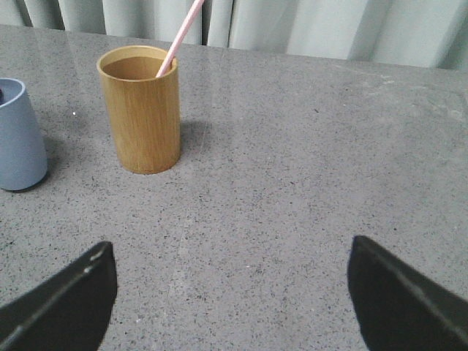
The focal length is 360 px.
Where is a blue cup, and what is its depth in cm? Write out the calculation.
Position in the image: (23, 159)
Opposite edges: (23, 83), (23, 189)
Span in the image = 189 - 83 = 106 px
Real span ≈ 11.6 cm
Distance from the camera = focal length × real span / span in the image = 360 × 11.6 / 106 = 39.4 cm
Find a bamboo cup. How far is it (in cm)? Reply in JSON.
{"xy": [142, 102], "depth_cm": 36.6}
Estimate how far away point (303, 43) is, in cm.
72.5
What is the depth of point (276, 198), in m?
0.426
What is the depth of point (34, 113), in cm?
37.1
